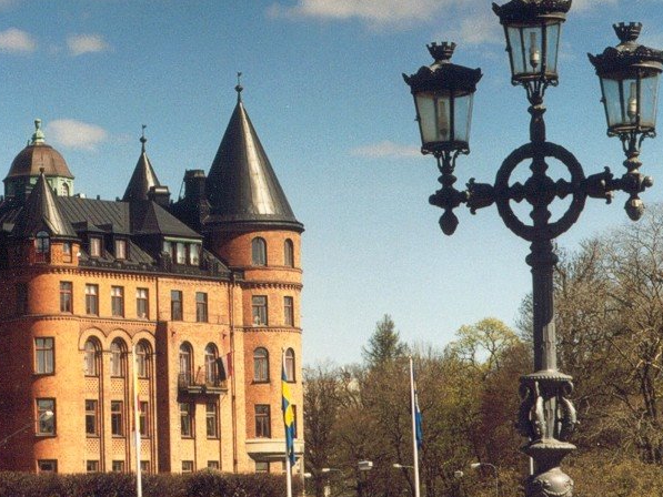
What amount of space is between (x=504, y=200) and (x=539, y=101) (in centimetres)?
116

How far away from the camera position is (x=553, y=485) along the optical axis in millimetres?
20496

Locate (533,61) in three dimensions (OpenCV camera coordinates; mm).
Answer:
(2130, -1972, 21520)

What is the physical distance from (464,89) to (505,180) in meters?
1.26

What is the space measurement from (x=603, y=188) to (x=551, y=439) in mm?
2884

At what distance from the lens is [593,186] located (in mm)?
21680

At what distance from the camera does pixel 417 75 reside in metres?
22.6

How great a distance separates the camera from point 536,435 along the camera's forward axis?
2061 centimetres

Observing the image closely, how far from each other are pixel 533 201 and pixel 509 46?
66.0 inches

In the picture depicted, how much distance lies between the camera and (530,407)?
2067 centimetres

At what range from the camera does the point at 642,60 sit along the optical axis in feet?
72.2

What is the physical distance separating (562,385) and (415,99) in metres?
3.91

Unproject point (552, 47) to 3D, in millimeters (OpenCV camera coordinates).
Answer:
(2330, -2126, 21542)

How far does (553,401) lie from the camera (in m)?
20.7

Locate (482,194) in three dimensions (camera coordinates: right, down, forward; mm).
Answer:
(1648, -588, 22260)

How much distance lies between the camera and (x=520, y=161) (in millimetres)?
21663

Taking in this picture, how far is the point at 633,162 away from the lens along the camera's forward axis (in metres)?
22.1

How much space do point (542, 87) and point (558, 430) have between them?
143 inches
